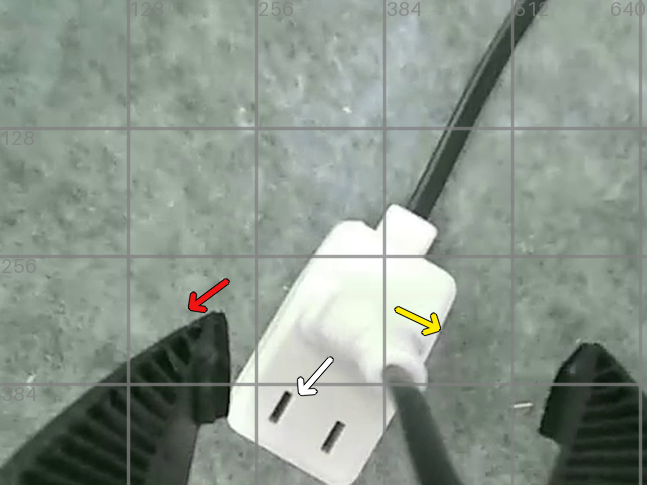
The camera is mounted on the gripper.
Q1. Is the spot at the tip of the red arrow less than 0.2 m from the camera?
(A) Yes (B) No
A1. A

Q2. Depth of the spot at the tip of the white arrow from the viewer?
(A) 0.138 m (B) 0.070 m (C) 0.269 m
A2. A

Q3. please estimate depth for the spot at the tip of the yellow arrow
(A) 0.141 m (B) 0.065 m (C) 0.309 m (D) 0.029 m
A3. A

